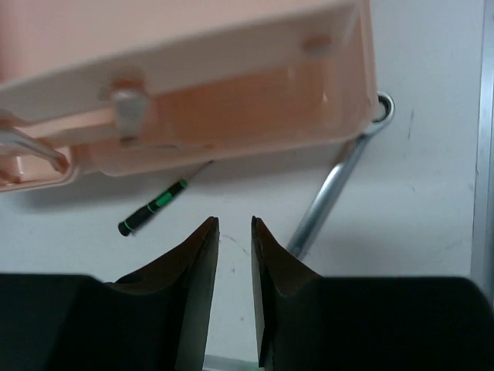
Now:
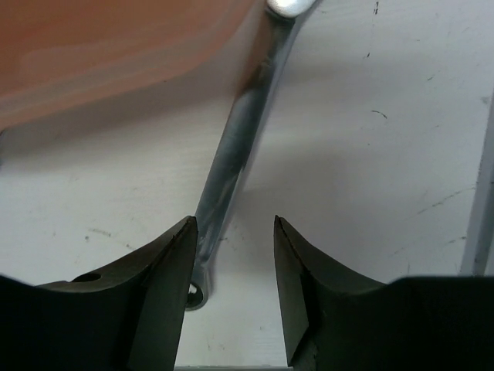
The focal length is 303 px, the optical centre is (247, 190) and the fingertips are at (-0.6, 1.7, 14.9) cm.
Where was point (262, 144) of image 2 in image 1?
[339, 199]
